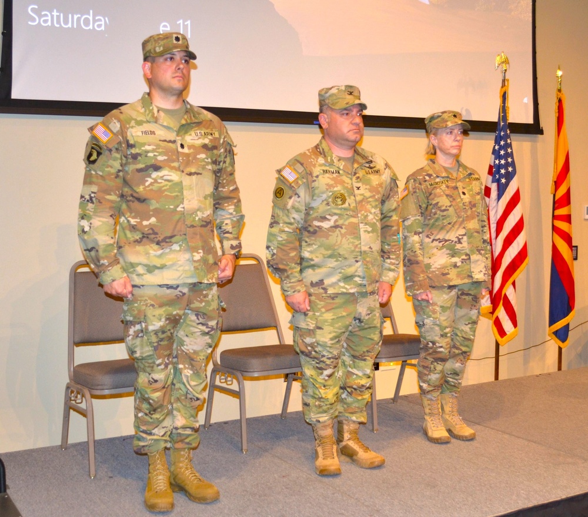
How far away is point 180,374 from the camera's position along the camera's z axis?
281cm

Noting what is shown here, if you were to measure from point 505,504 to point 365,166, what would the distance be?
1.58m

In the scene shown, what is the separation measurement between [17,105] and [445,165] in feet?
7.40

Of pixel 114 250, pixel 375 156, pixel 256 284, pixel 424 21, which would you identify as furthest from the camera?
pixel 424 21

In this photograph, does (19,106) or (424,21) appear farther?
(424,21)

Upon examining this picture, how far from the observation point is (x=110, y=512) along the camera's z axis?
2660 millimetres

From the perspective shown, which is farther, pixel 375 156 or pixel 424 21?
pixel 424 21

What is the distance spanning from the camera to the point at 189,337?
280 centimetres

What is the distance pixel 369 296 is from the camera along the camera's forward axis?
124 inches

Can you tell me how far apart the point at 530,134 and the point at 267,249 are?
3005 mm

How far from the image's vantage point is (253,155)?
414 cm

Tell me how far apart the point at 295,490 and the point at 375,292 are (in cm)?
96

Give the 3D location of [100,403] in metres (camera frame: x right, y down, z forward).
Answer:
(-1.08, 0.81, 3.79)

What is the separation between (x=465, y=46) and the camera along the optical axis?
4895 millimetres

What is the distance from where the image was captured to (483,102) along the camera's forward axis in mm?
4957

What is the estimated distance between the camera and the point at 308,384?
312 cm

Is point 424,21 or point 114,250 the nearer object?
point 114,250

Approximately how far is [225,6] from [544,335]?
3.48 m

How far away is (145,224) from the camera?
2701mm

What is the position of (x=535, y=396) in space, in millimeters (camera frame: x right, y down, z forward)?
(1627, 929, 4547)

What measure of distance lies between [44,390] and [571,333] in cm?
409

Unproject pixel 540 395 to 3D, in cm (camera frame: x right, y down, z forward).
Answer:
(167, 93, 458)

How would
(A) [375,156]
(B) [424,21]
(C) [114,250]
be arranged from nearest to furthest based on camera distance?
(C) [114,250]
(A) [375,156]
(B) [424,21]
